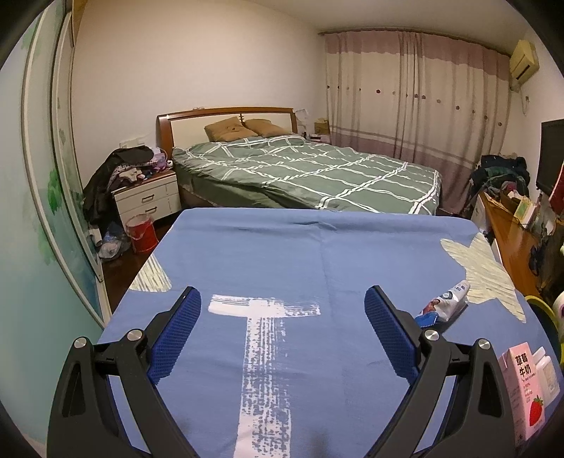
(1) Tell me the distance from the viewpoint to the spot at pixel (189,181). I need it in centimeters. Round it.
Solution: 158 centimeters
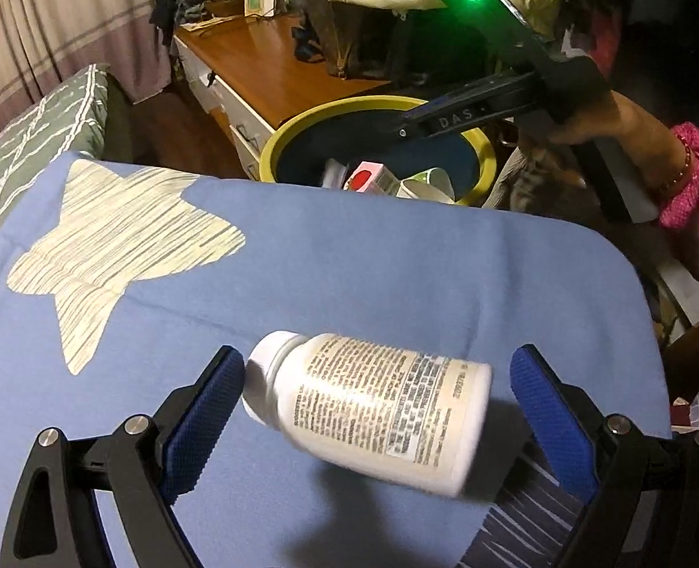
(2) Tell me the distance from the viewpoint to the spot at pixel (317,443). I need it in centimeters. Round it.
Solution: 10 centimeters
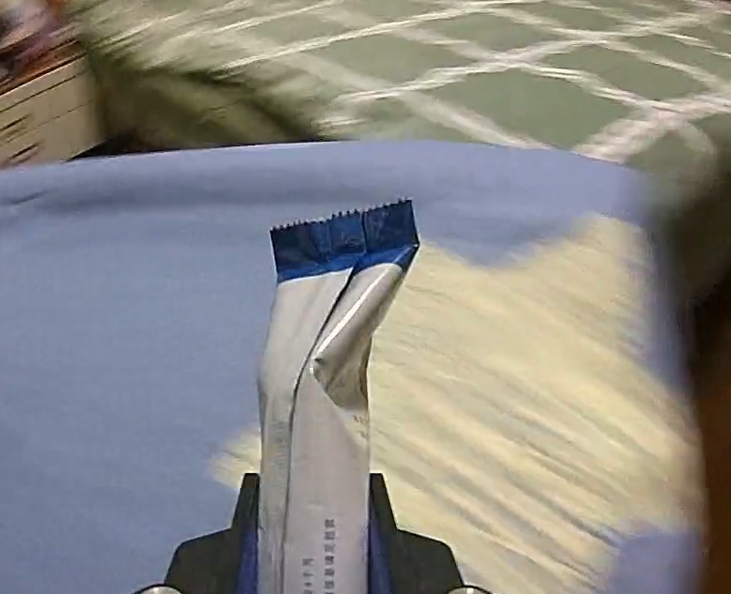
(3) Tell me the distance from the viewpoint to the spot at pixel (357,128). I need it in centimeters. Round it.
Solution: 80 centimeters
